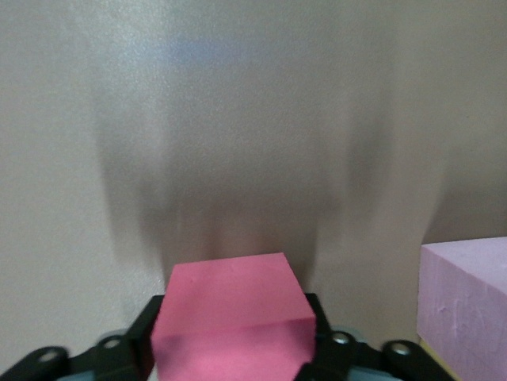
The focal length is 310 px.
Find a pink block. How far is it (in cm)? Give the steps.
Location: (236, 317)
Edges: (158, 317), (314, 317)
Size in pixels = 314 − 158 = 156 px
Real size ≈ 5.9 cm
Distance = focal length × real size ÷ size in pixels = 310 × 5.9 ÷ 156 = 11.7 cm
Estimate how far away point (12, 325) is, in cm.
15.9
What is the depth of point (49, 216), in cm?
15.1
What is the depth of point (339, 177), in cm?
16.5
